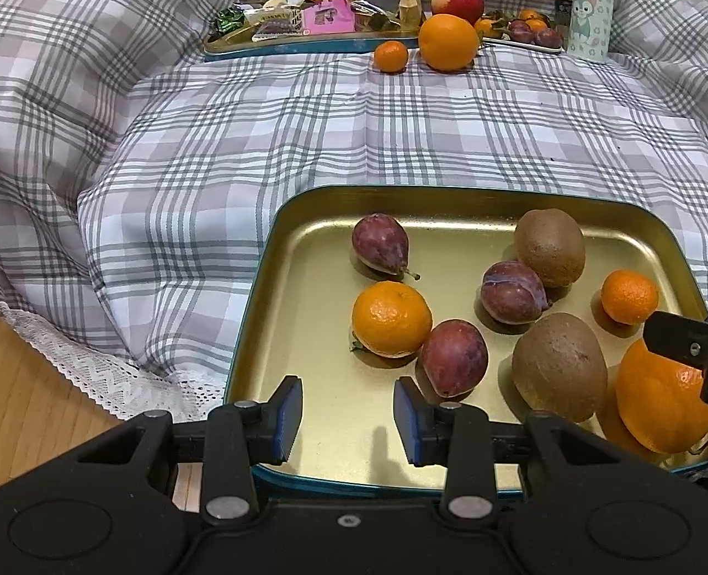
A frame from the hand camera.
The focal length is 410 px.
What is the true 3D distance from the bottle located at (591, 3) to the gold tray located at (308, 261)? Roughly is fine. Say it as you would aloud.
five hundred forty-three millimetres
depth of the bottle located at (591, 3)
Roughly is fine. Say it as you would aloud.
four hundred two millimetres
How far into the scene is the large orange located at (663, 404), counting from the camera? Roughly is fine. Say it as you would aloud.
one hundred sixty millimetres
Would you say the plum located at (452, 355) is behind the small mandarin located at (390, 56), depth-wise, from the camera's view? Yes or no?
no
I want to know how far the gold tray located at (308, 261) is from the camera. Roughly is fine. Say it as you would aloud.
two hundred ninety millimetres
Can you tell how much farther the camera is from the surface at (240, 28) than from the surface at (474, 455)? Roughly is fine. Say it as you would aloud.
three hundred eighty-five millimetres
Do you think the surface at (128, 30) or the surface at (99, 278) is closer to the camera?
the surface at (99, 278)
